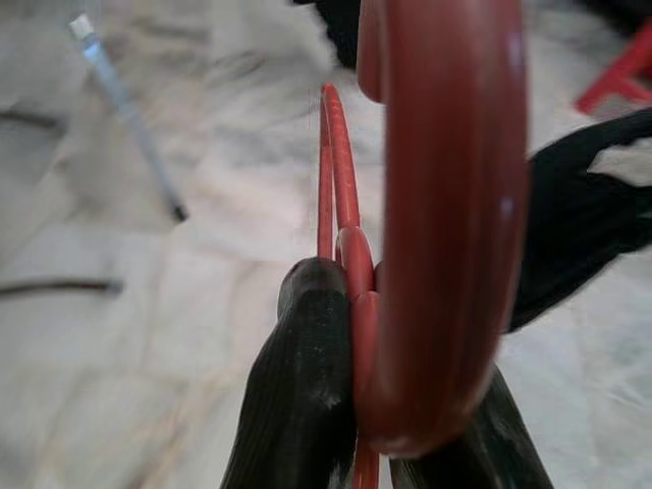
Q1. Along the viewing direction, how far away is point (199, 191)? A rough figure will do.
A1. 92 centimeters.

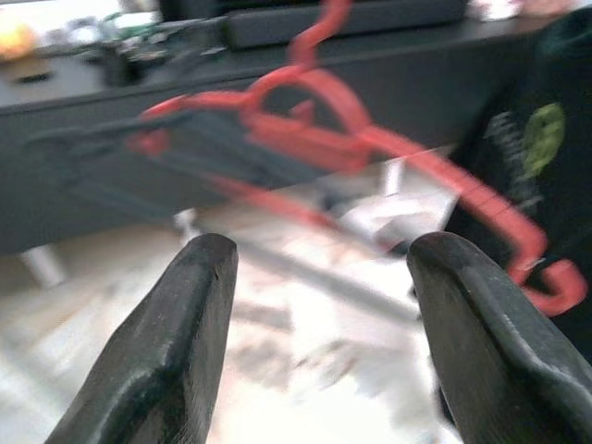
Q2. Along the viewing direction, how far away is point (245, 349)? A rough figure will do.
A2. 93 centimeters.

